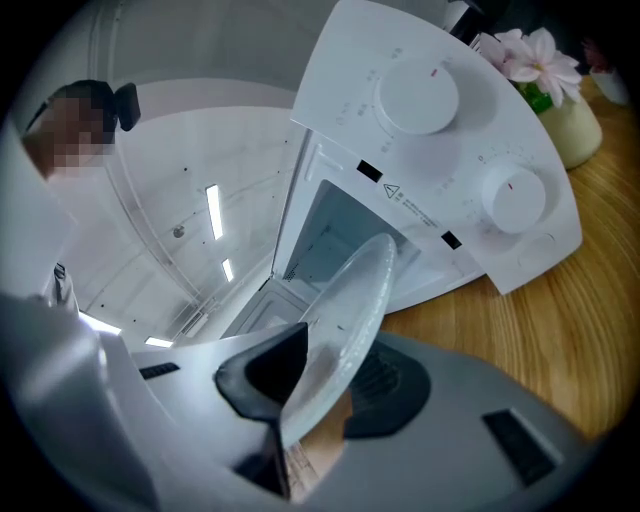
Q: Estimate depth: the warning-triangle label. (in cm)
A: roughly 12 centimeters
Q: How do the point at (271, 131) and the point at (205, 267) compare, which is closer to the camera?
A: the point at (271, 131)
